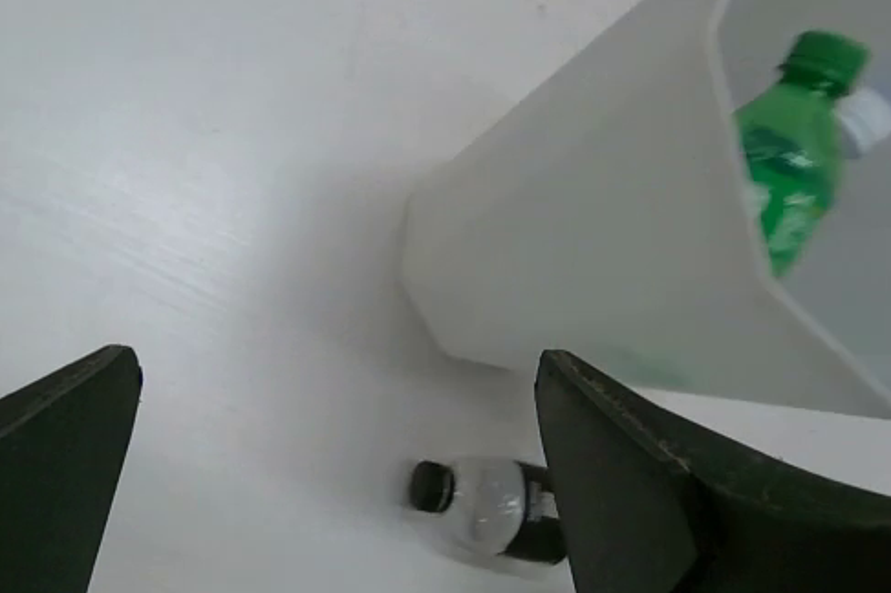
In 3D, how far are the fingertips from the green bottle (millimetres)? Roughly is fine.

256

